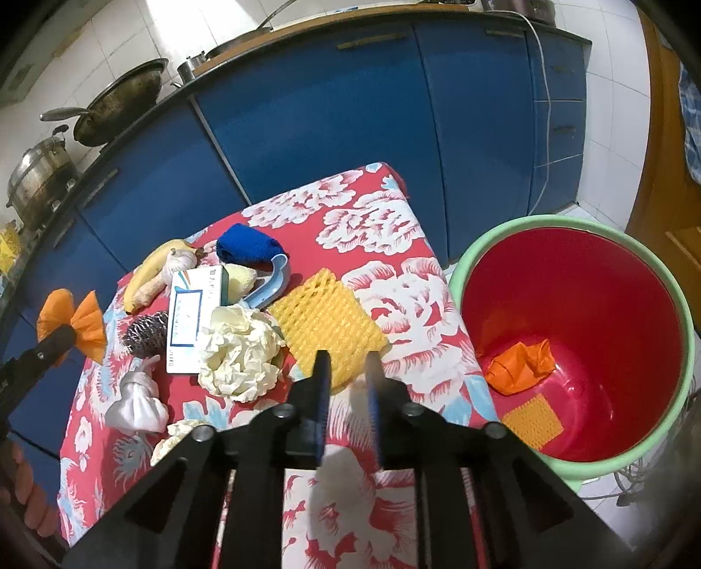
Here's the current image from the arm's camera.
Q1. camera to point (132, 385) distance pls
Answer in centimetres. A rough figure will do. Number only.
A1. 16

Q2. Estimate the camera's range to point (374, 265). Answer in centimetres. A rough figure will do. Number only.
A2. 22

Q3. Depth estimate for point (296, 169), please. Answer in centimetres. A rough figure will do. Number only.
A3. 52

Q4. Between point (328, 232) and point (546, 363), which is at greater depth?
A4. point (546, 363)

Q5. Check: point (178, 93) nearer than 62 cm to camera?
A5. yes

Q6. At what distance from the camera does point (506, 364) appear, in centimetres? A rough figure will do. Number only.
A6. 34

